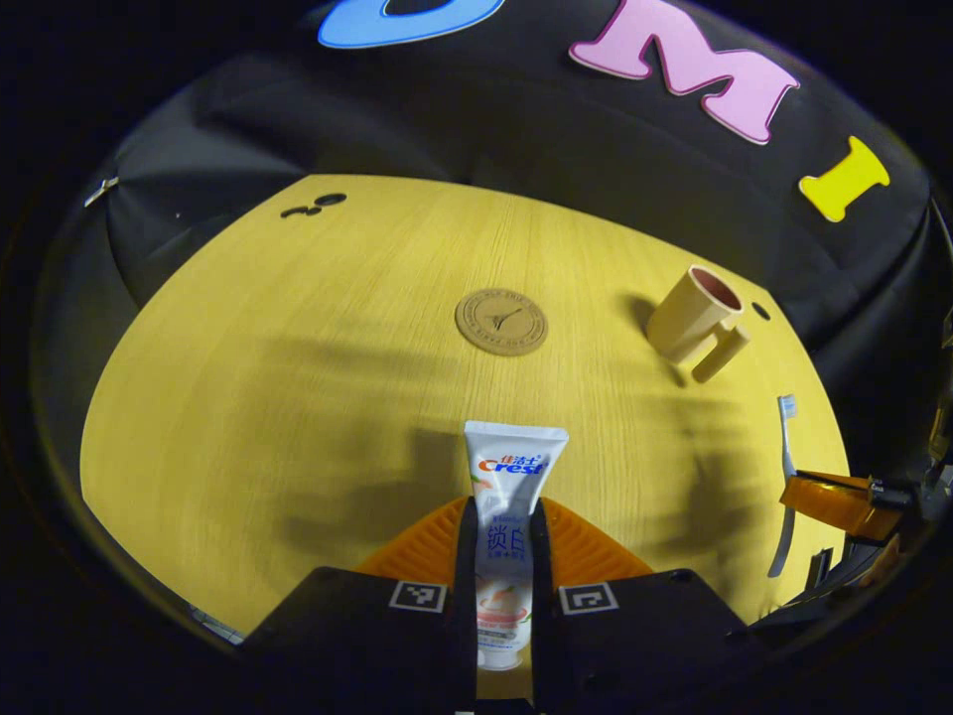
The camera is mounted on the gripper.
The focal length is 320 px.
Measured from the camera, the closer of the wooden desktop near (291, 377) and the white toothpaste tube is the white toothpaste tube.
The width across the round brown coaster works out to 90 millimeters.
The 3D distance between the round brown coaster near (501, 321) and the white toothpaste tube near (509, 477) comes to 205 millimeters.
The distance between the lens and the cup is 277 millimeters.
